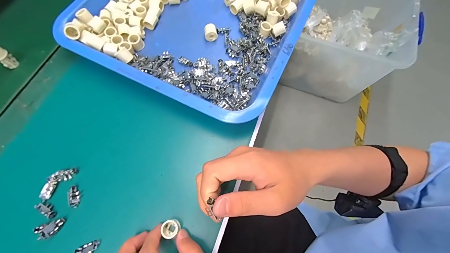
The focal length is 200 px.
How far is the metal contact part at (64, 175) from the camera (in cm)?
25.7
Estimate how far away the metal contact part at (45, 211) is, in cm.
24.5
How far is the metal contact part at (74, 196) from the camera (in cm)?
25.1
